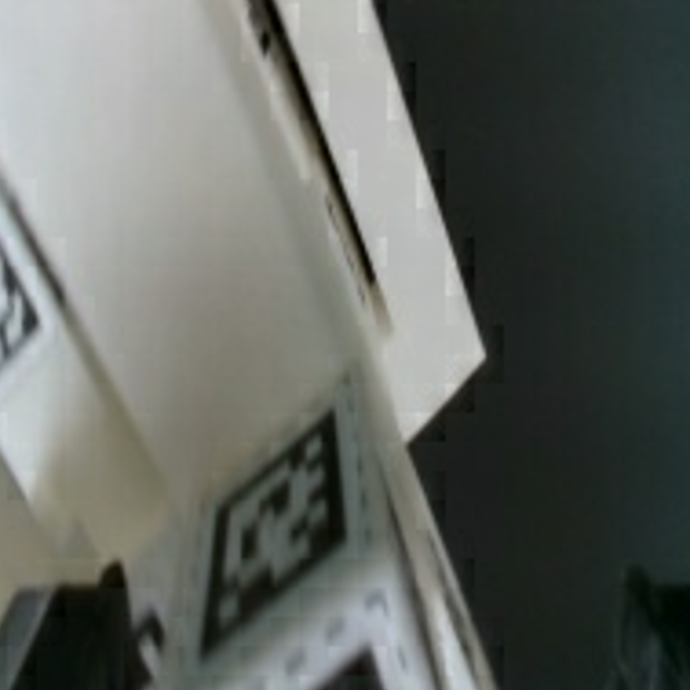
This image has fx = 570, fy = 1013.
1. Point column 461, row 359 and point column 377, row 651: which one is nearer to the camera?
point column 377, row 651
2. Camera-to-point column 355, row 49 range, in centimeters?
15.4 centimetres
3. Can you estimate how far point column 461, row 359 is from point column 377, row 651, in centimeters?
11.6 centimetres
